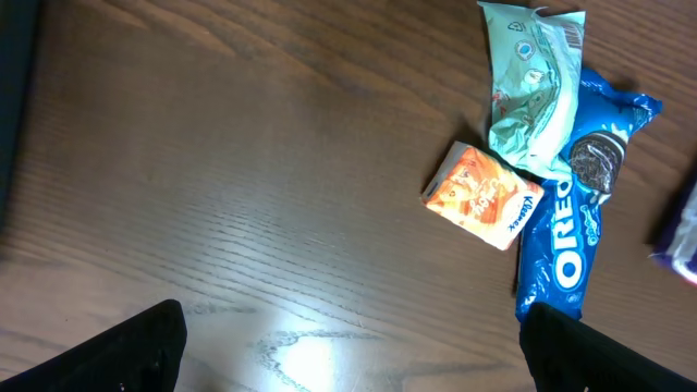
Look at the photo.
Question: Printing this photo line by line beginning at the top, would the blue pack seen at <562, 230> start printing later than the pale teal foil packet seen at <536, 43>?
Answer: Yes.

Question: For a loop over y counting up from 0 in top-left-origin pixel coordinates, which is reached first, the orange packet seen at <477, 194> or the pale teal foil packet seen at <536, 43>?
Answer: The pale teal foil packet.

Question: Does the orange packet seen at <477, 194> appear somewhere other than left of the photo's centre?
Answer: Yes.

